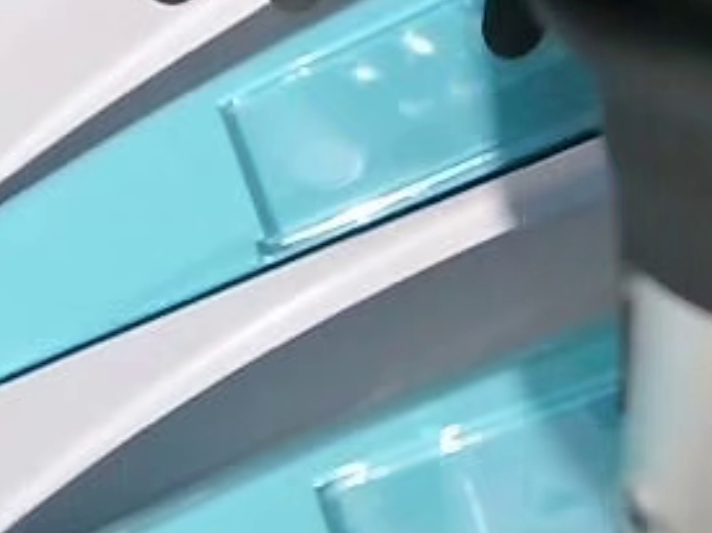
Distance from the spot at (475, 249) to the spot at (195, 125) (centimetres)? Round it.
7 cm
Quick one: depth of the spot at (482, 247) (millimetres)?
169 mm
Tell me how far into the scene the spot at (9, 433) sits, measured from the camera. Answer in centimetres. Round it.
19 cm
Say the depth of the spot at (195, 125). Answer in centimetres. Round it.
19 cm
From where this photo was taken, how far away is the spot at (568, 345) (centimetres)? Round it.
14 cm
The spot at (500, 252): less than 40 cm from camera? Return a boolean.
true
